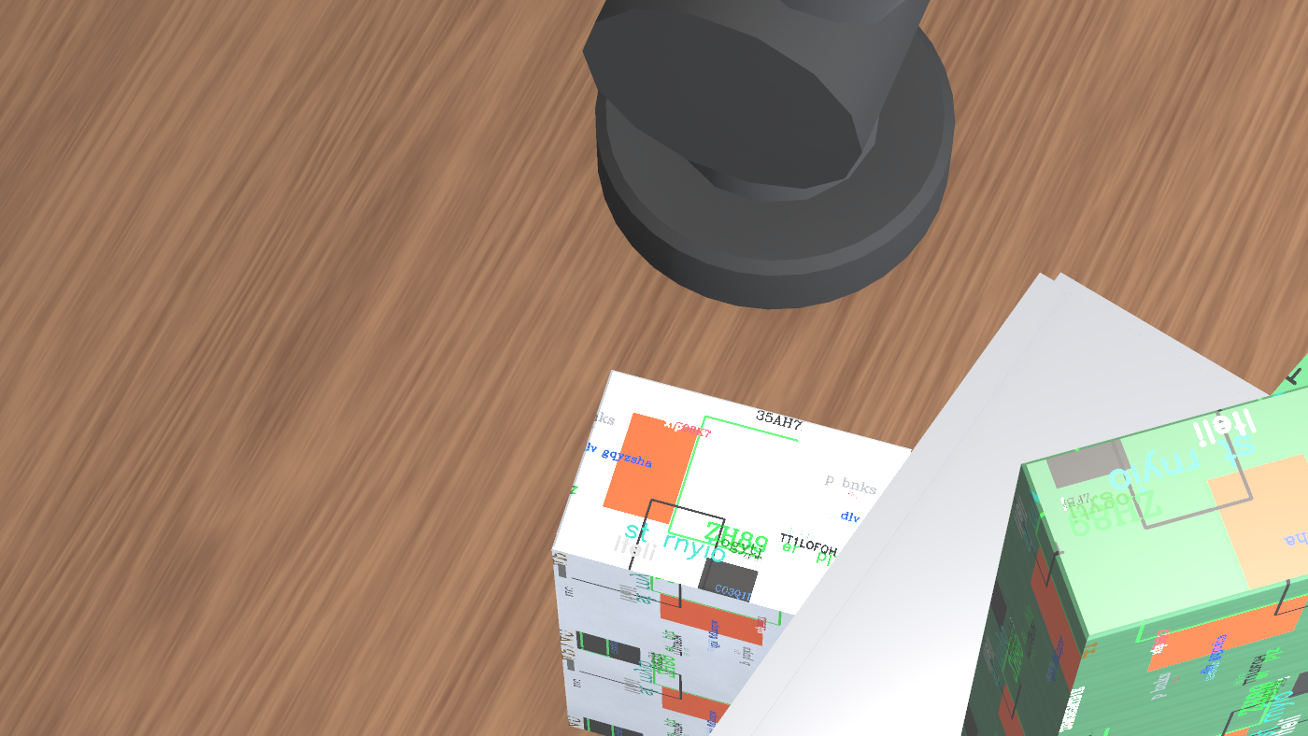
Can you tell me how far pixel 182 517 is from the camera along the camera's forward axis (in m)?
1.19

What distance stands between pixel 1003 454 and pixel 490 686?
30.6cm

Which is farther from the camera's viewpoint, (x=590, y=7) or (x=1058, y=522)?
(x=590, y=7)

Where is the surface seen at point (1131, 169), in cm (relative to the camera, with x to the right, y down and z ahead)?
(17.6, -7.3, 124.9)

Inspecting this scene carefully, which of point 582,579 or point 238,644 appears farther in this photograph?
point 238,644

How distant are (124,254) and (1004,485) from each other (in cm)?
44.2

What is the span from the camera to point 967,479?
910 mm

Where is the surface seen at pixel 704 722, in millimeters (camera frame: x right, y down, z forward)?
(17, 117, 1114)

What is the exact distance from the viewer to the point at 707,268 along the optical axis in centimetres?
120.3

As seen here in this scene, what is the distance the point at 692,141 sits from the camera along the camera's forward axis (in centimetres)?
114.9

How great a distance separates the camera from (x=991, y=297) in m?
1.23

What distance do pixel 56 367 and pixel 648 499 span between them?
295mm

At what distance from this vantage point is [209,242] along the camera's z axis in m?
1.24

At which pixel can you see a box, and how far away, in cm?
[695,549], 101.2 cm

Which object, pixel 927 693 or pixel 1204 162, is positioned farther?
pixel 1204 162

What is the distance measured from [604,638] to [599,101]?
24.0 cm

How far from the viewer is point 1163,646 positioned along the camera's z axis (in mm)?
709

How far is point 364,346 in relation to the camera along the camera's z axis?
1.22m
